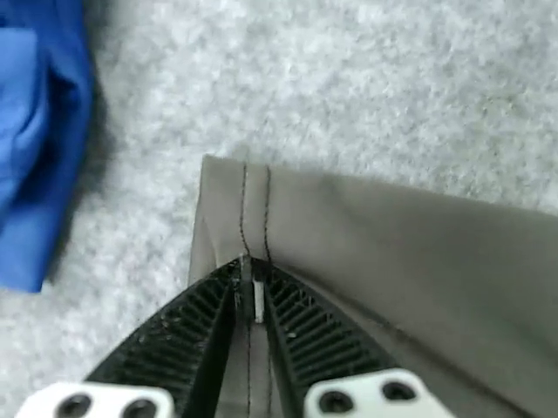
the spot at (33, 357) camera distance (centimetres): 12.3
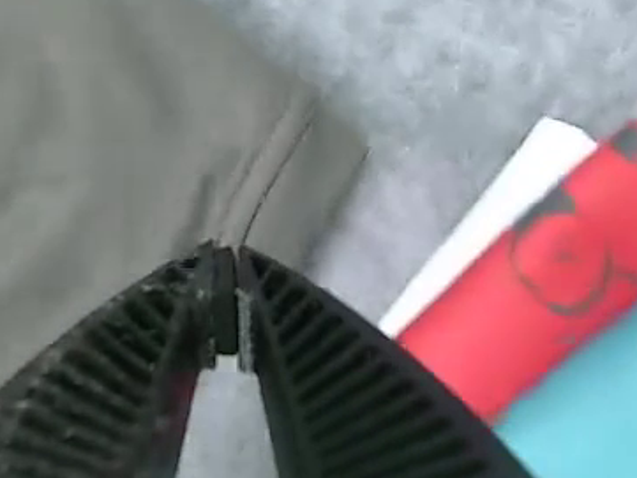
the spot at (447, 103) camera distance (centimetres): 21.4
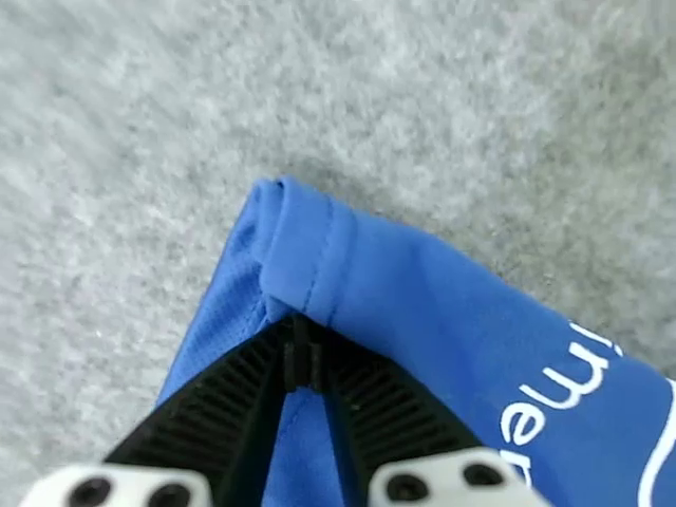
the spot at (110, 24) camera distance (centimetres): 8.9
